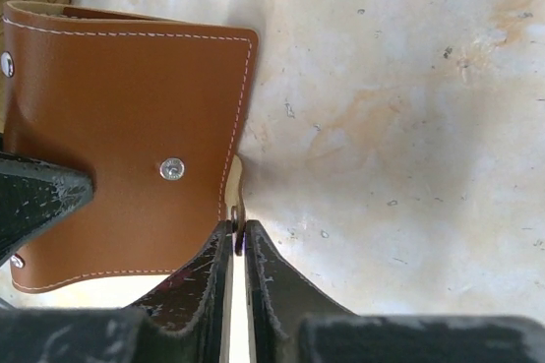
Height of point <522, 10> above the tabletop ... 0 mm
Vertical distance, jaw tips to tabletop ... 22 mm
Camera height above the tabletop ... 132 mm
